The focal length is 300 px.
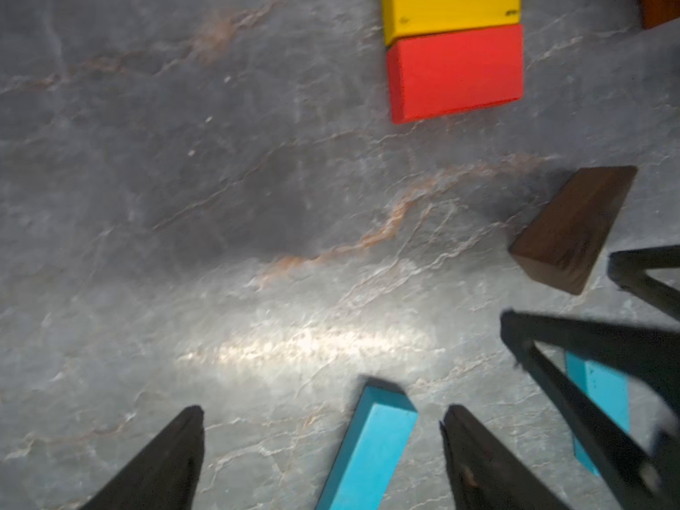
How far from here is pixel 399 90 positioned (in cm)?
13.5

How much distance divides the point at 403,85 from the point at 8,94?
0.162 meters

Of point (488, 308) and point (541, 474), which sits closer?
point (488, 308)

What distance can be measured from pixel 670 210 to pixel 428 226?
0.163 m

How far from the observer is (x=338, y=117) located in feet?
0.465

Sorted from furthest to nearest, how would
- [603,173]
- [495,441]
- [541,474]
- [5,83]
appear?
[541,474] > [603,173] > [5,83] > [495,441]

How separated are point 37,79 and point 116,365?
0.122 metres

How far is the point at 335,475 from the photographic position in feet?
0.578

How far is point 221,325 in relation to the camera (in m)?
0.149

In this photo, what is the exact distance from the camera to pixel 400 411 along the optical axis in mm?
167

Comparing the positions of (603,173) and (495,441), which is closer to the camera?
(495,441)

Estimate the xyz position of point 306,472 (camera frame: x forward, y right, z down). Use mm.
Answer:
(180, -21, 124)

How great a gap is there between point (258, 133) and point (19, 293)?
12.9 cm

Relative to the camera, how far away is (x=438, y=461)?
202 millimetres

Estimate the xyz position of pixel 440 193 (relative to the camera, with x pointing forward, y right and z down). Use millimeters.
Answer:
(162, 52, -31)

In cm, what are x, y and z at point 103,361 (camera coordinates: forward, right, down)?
(13.9, -11.7, 4.9)

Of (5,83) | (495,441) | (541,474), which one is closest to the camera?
(495,441)

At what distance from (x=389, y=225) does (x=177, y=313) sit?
116 millimetres

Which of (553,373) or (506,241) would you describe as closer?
(553,373)

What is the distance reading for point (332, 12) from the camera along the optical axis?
5.19 inches

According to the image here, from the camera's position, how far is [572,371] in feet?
0.671

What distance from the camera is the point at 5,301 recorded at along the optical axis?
0.123 meters

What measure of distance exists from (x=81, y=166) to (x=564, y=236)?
22.9 centimetres
